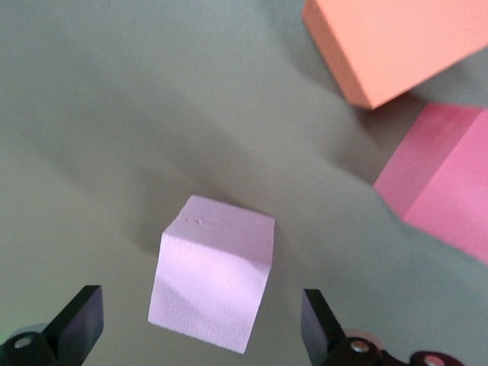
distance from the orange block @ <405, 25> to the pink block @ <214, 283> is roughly 14.9 cm
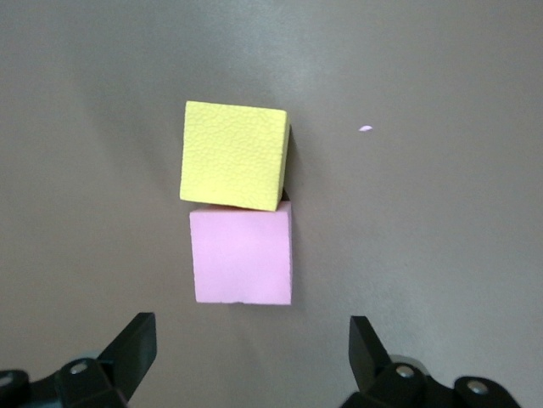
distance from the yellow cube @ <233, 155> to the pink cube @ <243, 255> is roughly 6.2 cm
